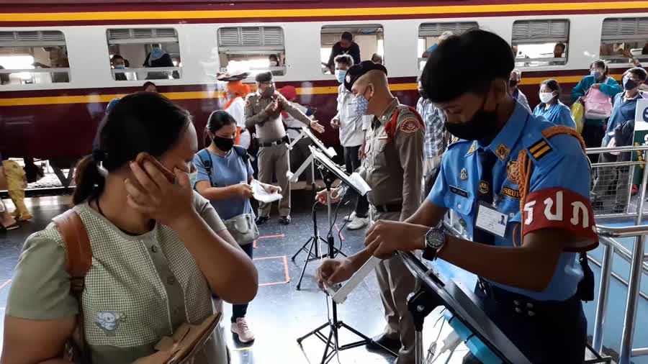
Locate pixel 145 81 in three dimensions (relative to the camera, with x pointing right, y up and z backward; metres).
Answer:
(-2.58, 1.46, -6.29)

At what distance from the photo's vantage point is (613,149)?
3.93 metres

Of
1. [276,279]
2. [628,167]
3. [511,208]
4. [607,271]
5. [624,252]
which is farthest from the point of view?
[628,167]

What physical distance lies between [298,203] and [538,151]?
536 cm

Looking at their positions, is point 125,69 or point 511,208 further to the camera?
point 125,69

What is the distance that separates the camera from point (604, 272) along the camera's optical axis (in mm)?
2229

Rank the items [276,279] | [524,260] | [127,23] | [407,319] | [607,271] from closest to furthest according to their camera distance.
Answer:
[524,260] < [607,271] < [407,319] < [276,279] < [127,23]

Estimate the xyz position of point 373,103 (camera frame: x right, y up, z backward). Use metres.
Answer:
(0.32, 0.52, -2.85)

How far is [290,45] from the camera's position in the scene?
6.48 meters

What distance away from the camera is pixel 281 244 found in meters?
4.93

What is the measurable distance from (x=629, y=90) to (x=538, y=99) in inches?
70.9

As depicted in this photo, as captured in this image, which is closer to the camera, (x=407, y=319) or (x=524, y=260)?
(x=524, y=260)

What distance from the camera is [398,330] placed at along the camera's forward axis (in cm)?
295

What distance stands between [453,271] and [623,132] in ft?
11.3

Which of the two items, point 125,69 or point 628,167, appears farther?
point 125,69

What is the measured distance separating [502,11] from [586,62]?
1.74 m

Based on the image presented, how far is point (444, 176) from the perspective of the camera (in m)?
1.64

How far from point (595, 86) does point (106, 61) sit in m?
7.13

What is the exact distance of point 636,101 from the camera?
508cm

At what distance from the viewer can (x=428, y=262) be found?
1.43 m

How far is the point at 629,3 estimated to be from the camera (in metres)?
7.05

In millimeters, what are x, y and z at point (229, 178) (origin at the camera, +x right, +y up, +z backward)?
(-654, 22, -2998)

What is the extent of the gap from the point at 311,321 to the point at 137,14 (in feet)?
16.6
